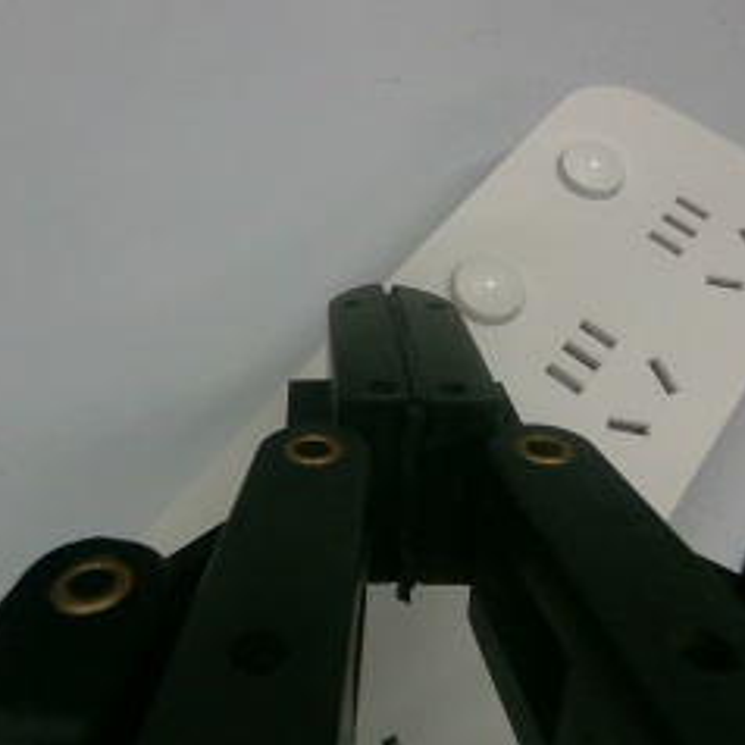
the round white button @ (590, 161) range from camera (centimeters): 15.1
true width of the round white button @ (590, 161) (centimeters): 1.4
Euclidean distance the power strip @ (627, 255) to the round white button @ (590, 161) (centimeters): 2.4
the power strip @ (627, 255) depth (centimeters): 14.3
